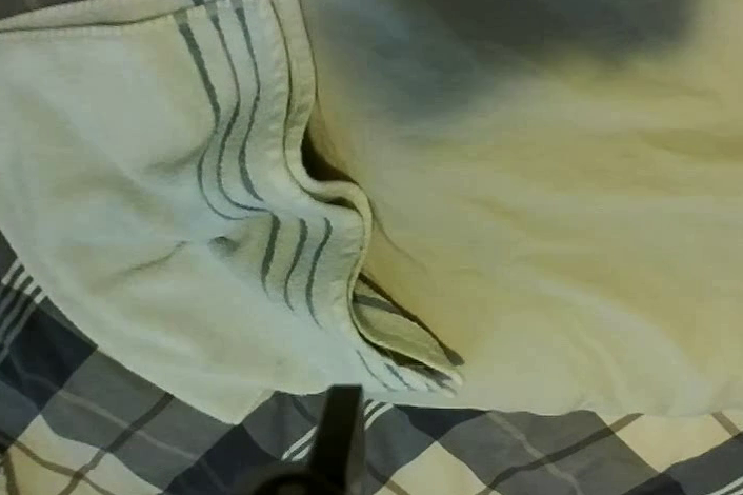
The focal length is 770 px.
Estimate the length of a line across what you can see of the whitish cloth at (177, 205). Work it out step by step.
Actual size ≈ 35.5 cm
Edges: (91, 0), (260, 400)
Apparent size = √((260 − 91)² + (400 − 0)²) = 434 px
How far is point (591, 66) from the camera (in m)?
0.42
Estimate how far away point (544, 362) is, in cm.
54.1
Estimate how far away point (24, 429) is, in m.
0.76
